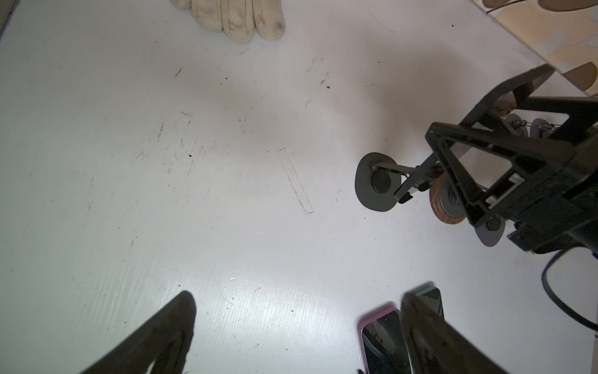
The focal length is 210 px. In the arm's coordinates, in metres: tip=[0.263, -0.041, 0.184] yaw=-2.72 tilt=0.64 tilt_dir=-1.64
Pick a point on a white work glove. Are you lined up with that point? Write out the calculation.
White work glove: pixel (237, 16)
Where the gripper would land if lowered vertically: (251, 242)
Error right in the image ~ -0.023 m
Error up in the image ~ 0.249 m
Image right, in the arm's axes = (cos(yaw), sin(yaw)) = (cos(-2.72), sin(-2.72)) = (-0.912, -0.409)
Image up, in the arm's axes = (-sin(yaw), cos(yaw)) = (0.409, -0.912)
Move = error right * image right + error up * image up = -0.023 * (-0.912, -0.409) + 0.249 * (0.409, -0.912) = (0.123, -0.218) m
Target = tip + move = (0.263, -0.041) + (0.123, -0.218) = (0.386, -0.259) m
Distance to move = sqrt(0.123**2 + (-0.218)**2) = 0.250 m
Lined up (within 0.02 m)? 0.250 >= 0.02, so no
